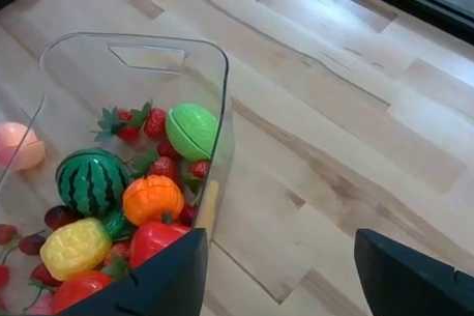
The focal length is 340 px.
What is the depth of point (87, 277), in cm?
27.2
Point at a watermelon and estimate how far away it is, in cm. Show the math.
Position in the image: (92, 179)
Edges: (57, 168), (122, 194)
Apparent size = √((122 − 57)² + (194 − 168)²) = 70 px
Real size ≈ 6.0 cm
Depth = focal length × real size ÷ apparent size = 340 × 6.0 ÷ 70 = 29.1 cm
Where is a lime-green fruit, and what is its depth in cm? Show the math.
Position in the image: (191, 123)
Edges: (184, 158), (196, 105)
Apparent size = √((196 − 184)² + (158 − 105)²) = 54 px
Real size ≈ 5.5 cm
Depth = focal length × real size ÷ apparent size = 340 × 5.5 ÷ 54 = 34.6 cm
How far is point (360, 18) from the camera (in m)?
0.416
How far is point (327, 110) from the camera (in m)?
0.365
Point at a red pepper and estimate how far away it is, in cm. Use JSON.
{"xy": [157, 233], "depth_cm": 26.7}
